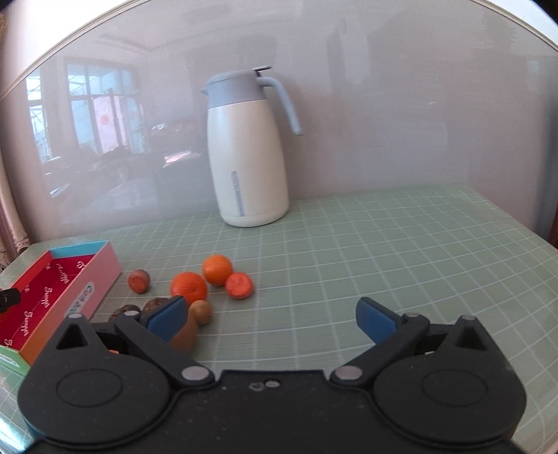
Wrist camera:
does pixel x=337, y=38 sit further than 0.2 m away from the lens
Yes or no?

yes

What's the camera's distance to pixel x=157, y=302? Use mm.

257 mm

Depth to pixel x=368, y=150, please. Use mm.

505 mm

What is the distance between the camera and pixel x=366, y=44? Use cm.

40.1 cm

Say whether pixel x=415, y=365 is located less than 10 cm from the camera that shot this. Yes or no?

yes

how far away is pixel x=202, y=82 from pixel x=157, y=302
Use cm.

42.9 cm

